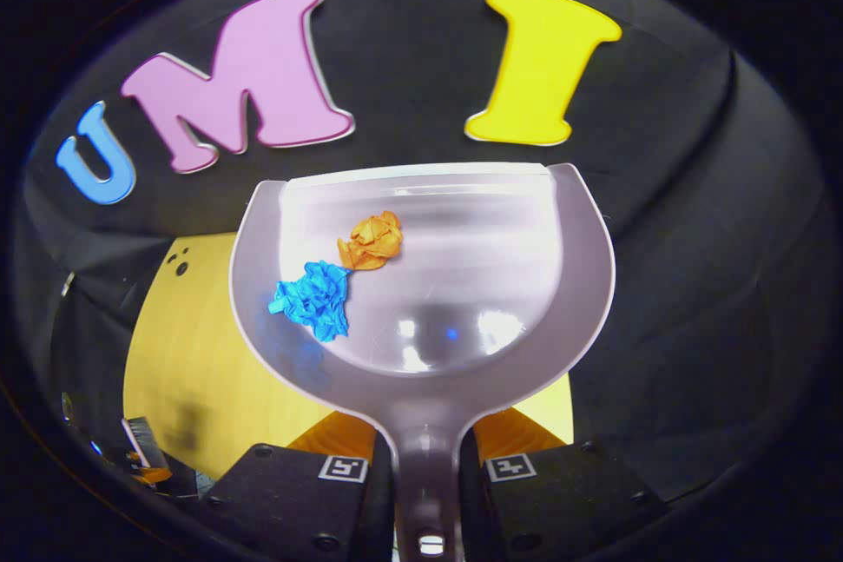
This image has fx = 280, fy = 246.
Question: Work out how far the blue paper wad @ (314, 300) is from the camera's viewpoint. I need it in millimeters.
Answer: 143 mm

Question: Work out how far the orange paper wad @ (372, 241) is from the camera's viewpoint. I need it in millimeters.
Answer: 148 mm

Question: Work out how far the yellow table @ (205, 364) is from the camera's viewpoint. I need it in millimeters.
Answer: 434 mm

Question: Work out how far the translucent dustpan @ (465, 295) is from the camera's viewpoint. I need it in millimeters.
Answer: 142 mm

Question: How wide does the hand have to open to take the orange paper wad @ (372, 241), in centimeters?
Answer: 3.8 cm

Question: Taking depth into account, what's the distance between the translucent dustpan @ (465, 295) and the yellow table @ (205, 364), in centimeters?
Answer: 62.6 cm

